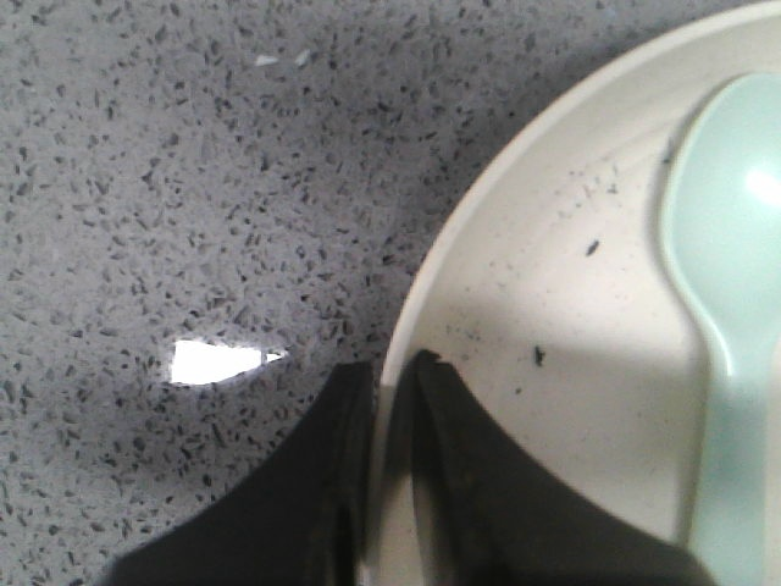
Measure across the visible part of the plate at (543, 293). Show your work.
Real size ~ 6.2 cm
Edges: (425, 262), (688, 316)
Size in the image = sqrt((688 - 425)**2 + (316 - 262)**2) = 268 px
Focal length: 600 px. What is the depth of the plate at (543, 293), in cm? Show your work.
Distance = focal length * real size / size in the image = 600 * 6.2 / 268 = 13.9 cm
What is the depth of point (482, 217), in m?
0.132
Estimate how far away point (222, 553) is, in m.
0.060
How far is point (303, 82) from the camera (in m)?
0.136
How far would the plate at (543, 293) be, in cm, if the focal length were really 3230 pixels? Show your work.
Distance = focal length * real size / size in the image = 3230 * 6.2 / 268 = 74.7 cm
